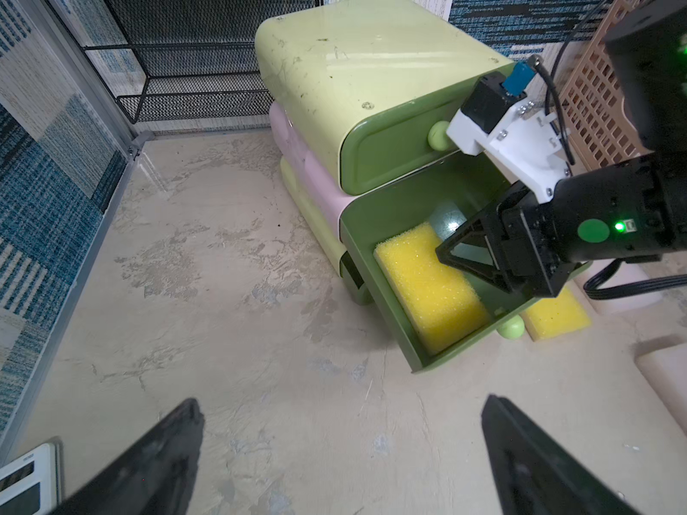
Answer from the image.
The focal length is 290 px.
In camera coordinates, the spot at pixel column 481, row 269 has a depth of 0.252 m.
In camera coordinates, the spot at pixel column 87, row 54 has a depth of 0.482 m.
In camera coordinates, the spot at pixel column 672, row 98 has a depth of 0.122 m.
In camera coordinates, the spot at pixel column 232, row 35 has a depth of 0.490 m.
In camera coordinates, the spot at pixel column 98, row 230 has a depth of 0.458 m.
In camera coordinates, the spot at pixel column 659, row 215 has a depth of 0.151 m.
